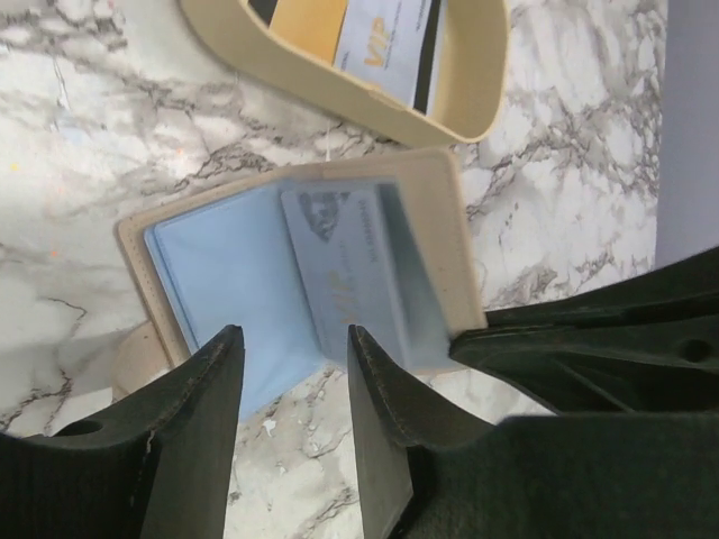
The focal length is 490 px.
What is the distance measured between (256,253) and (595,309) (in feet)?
0.465

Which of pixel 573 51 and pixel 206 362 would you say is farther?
pixel 573 51

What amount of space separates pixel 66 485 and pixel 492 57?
304 millimetres

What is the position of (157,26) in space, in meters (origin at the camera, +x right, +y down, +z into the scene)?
(-0.080, -0.097, 0.187)

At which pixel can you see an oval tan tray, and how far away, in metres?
(320,89), 0.216 metres

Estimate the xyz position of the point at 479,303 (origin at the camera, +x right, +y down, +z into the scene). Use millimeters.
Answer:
(46, 14, 195)

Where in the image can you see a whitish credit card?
(347,271)

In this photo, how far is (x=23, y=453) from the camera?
38 millimetres

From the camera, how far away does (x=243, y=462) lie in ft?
0.758

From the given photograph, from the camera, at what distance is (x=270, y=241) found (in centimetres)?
22.7

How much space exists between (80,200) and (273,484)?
0.546 ft

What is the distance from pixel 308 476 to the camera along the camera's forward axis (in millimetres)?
263

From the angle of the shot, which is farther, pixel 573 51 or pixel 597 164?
pixel 597 164

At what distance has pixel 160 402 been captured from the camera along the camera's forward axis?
0.083m

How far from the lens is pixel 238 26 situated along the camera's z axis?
17.6cm

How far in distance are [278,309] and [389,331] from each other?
0.059 metres

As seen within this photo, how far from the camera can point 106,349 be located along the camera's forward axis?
0.181 meters

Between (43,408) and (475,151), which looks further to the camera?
(475,151)

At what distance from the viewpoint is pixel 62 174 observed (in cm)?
16.6
